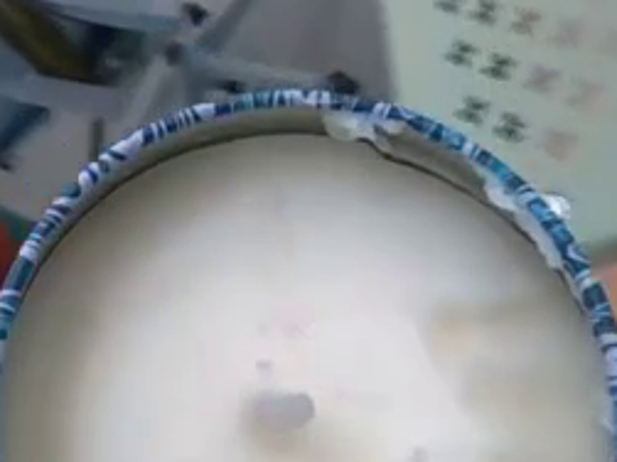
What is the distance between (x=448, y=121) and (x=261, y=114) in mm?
107

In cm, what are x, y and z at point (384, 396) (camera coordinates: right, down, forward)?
(0.7, 1.5, 7.7)

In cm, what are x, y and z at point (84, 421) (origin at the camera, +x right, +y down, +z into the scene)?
(-2.2, 1.8, 7.5)

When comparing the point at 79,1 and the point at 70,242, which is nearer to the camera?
the point at 70,242

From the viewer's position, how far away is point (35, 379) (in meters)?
0.076

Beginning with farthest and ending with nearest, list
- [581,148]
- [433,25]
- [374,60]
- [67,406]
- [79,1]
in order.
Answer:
[374,60], [79,1], [433,25], [581,148], [67,406]

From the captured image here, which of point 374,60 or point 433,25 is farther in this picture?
point 374,60

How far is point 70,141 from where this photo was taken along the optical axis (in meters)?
2.304

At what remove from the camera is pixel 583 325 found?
0.261ft

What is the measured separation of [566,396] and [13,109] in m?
1.458

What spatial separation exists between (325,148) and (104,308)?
0.029 m

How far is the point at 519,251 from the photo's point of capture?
0.082m

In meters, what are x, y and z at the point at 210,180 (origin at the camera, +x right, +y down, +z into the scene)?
(-0.011, -0.005, 0.084)

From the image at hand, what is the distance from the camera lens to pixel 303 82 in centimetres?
163.5

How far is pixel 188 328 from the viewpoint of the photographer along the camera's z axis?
79 mm

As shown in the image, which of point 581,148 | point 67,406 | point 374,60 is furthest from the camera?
point 374,60

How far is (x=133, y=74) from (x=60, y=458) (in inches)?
55.47

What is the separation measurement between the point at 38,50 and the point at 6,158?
34.0cm

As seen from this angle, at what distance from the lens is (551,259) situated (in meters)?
0.080

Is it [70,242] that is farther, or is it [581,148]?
[581,148]

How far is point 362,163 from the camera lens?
0.085m

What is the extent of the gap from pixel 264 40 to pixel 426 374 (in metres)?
1.816

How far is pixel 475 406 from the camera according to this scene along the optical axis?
0.251ft
